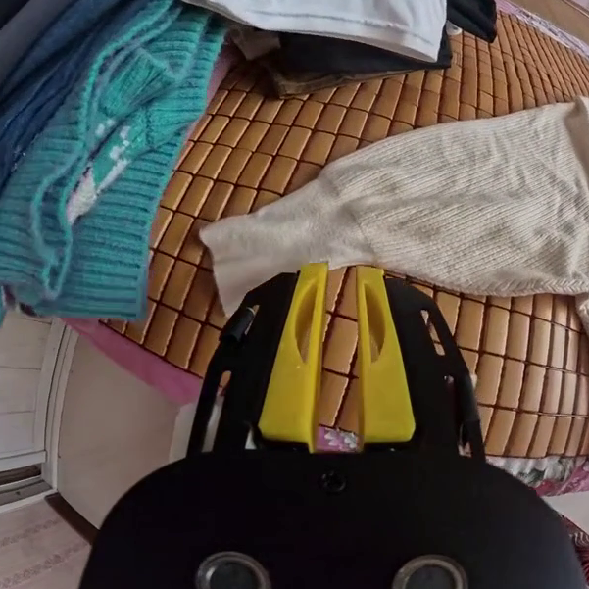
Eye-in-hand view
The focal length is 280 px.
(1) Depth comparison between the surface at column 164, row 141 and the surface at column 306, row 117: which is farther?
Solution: The surface at column 306, row 117.
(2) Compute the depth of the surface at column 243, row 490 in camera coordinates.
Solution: 0.050 m.
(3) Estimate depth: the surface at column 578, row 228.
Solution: 0.174 m.
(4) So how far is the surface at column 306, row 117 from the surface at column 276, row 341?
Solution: 0.249 m.
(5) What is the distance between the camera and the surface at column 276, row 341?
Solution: 0.087 m.
